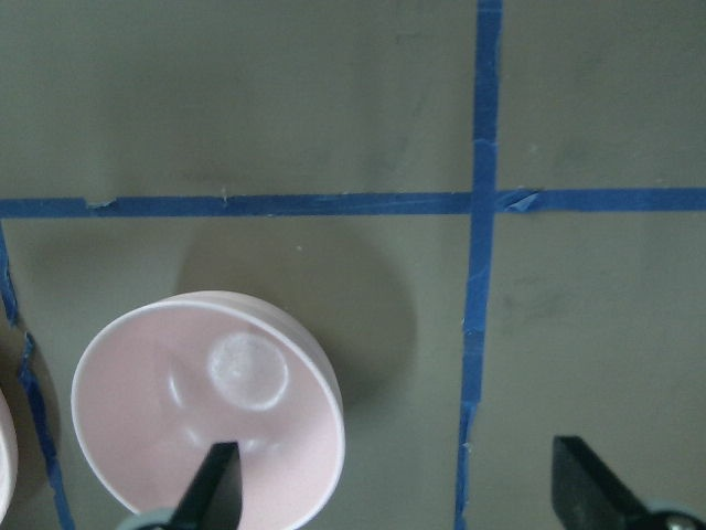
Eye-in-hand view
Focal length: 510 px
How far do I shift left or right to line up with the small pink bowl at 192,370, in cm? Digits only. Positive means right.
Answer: -9.7
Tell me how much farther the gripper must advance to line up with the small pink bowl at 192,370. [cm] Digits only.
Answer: 10.4
